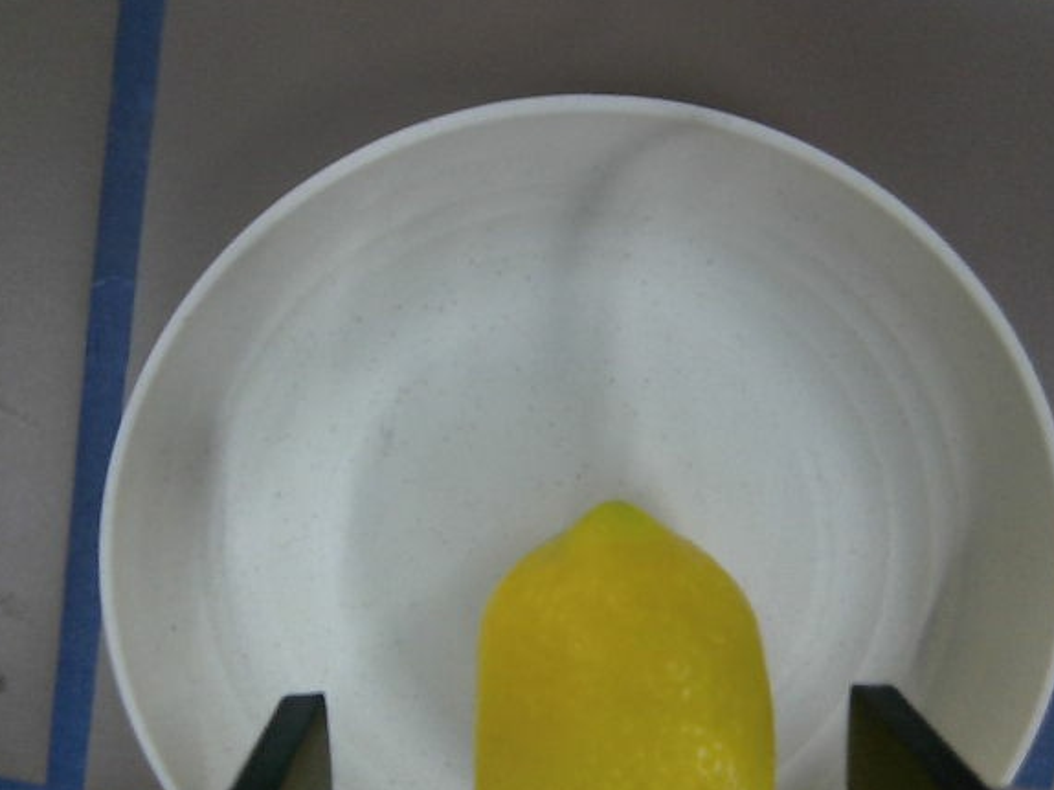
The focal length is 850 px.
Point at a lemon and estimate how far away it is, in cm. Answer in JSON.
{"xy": [627, 697], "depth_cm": 14.2}
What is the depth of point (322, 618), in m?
0.201
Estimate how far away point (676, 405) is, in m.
0.190
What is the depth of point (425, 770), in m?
0.207
